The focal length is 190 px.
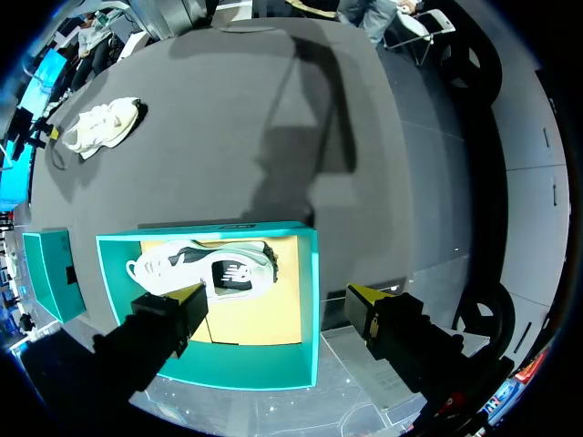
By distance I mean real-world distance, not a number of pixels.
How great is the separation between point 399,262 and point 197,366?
0.51 meters

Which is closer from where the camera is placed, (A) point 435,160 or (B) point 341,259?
(B) point 341,259

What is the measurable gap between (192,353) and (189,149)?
1.483 feet

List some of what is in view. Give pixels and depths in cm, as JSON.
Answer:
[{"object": "teal shoebox", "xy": [310, 301], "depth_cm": 26.9}]

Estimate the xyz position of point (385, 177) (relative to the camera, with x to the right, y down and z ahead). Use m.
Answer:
(0.226, -0.089, 0.385)

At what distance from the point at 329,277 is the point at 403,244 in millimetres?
198

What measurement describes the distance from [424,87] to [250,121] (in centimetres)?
173.2

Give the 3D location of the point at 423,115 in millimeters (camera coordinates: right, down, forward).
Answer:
(1074, -799, 1052)

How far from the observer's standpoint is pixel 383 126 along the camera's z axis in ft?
1.25

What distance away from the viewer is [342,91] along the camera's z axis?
1.209 ft

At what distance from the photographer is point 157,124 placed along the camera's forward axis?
0.34m

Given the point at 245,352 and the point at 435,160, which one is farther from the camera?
the point at 435,160

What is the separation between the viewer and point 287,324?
378mm

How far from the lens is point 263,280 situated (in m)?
0.28

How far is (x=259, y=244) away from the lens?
35.1 centimetres

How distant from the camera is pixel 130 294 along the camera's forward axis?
28.4 centimetres

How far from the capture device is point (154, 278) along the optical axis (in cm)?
28.1
